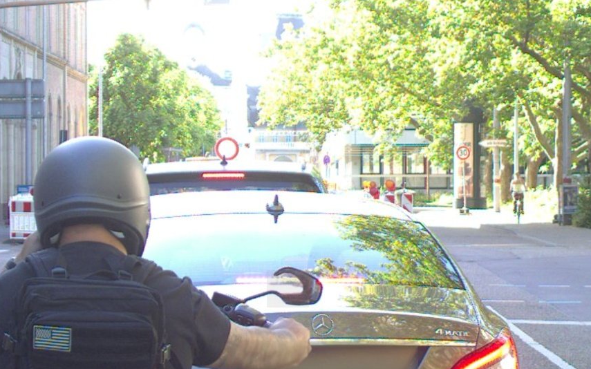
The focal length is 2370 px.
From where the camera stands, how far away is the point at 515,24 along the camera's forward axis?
241 feet

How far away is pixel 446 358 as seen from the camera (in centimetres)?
878

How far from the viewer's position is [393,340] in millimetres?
8686

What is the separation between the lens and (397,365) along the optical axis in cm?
871

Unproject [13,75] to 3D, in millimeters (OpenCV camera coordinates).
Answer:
(-7710, -2953, 64800)

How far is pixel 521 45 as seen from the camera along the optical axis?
243 ft

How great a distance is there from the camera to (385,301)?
903 cm

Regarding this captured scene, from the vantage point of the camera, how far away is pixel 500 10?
75.0m

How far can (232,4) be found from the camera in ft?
171

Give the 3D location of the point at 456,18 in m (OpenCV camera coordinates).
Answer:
(5.30, -5.43, 78.03)

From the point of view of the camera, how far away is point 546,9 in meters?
69.8
